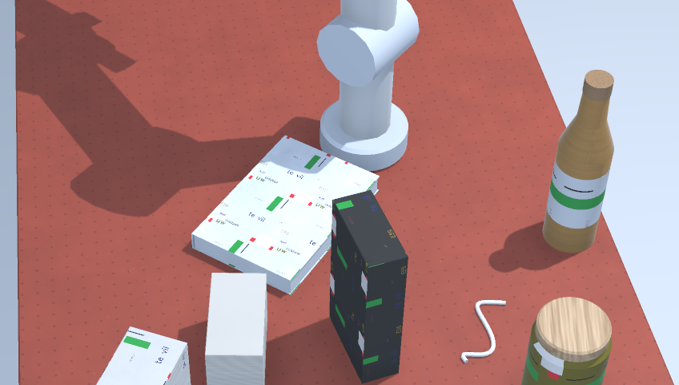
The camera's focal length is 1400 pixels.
Question: Let me know the depth of the spot at pixel <192, 171>.
Answer: 166 cm

Question: Can you tell how far the bottle @ <581, 170> is from the camera?
Answer: 149 cm

Question: I'm wondering how far the spot at pixel <192, 171> is from the book @ <281, 213>.
Answer: 14 cm

Question: What's the z-distance of the book @ <281, 213> from the camera?
Answer: 158 cm

